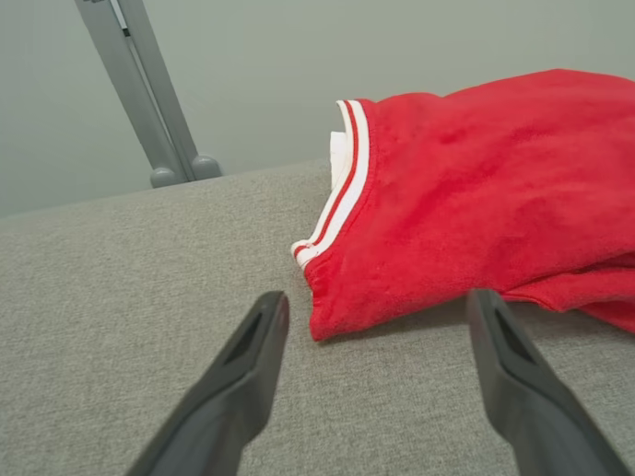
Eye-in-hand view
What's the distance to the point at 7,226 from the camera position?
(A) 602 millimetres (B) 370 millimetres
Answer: B
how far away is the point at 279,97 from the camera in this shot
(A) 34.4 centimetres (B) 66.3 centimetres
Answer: B
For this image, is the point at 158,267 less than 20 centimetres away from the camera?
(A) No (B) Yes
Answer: A
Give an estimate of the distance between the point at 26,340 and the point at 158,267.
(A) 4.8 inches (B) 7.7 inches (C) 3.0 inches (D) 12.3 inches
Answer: C
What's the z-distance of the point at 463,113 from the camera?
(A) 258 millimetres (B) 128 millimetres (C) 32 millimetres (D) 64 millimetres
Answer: A
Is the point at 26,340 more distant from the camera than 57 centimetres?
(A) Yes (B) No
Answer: B
